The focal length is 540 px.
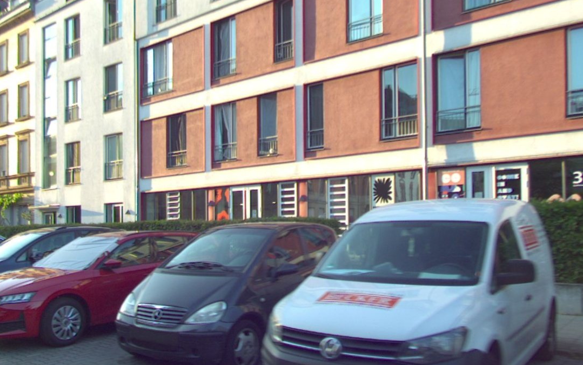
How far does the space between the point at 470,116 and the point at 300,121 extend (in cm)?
619

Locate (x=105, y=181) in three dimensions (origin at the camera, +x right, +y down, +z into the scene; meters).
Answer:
(-9.87, -0.05, 27.78)

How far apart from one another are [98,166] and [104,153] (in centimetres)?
79

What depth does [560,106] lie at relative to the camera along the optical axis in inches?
612

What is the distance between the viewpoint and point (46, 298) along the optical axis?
6550mm

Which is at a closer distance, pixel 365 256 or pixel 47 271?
pixel 365 256

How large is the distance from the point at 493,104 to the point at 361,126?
4.27 meters

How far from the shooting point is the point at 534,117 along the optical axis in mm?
15885

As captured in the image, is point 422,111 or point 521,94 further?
point 422,111

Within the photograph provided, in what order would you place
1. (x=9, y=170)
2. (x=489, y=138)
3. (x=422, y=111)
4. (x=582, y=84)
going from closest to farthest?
(x=582, y=84)
(x=489, y=138)
(x=422, y=111)
(x=9, y=170)

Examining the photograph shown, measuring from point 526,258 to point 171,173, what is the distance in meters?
21.7

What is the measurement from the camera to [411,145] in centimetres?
1786

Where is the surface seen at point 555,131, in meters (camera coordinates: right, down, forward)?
(7.14, -1.32, 15.55)

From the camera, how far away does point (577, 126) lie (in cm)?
1523

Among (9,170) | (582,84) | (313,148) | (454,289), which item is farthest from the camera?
(9,170)

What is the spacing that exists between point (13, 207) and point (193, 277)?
33.1 metres

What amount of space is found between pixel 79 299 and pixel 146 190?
19.1m

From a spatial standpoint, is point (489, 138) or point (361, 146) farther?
point (361, 146)

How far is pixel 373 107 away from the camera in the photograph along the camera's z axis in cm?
1880

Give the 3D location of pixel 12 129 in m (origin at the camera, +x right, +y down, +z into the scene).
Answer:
(-18.33, -3.40, 34.22)

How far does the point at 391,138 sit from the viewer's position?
18447mm

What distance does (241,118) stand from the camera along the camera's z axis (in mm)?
22322

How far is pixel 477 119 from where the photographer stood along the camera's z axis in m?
17.0
